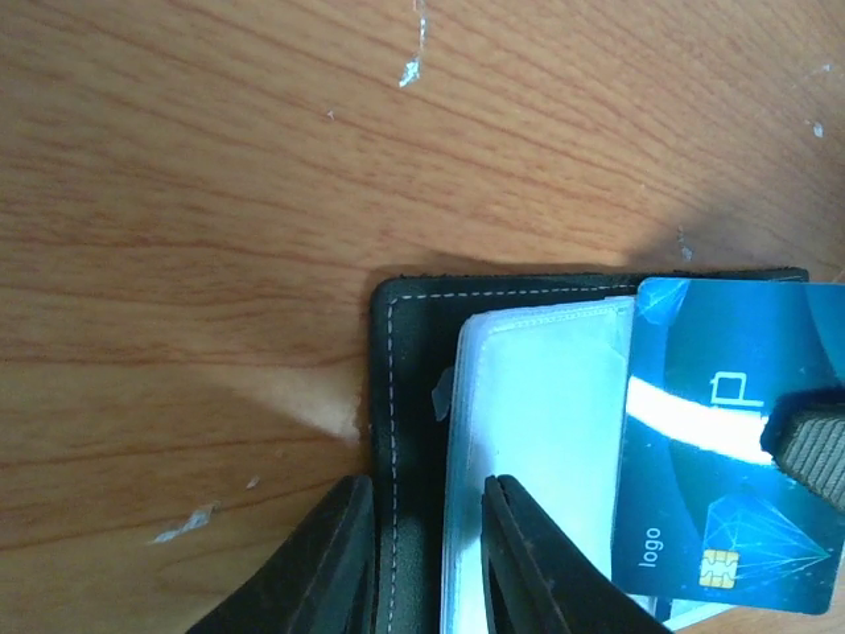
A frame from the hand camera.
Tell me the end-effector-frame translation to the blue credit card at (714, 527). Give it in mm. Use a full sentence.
In the end effector's own frame, reaching the blue credit card at (714, 527) takes a move of 70 mm right, 26 mm down and 20 mm forward.
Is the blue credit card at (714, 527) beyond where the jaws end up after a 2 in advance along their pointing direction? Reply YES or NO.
NO
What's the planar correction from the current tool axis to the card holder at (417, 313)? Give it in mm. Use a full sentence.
To center the card holder at (417, 313) on the tool axis, the gripper moves 2 mm left and 33 mm up.
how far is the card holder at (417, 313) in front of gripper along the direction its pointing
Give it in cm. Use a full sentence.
The forward distance from the fingertips along the approach axis to the card holder at (417, 313) is 1.3 cm.
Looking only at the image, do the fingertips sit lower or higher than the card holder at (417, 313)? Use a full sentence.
In the image, the fingertips appear lower than the card holder at (417, 313).
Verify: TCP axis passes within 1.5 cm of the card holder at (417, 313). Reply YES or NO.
NO
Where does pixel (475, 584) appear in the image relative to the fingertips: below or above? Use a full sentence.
In the image, pixel (475, 584) is below the fingertips.
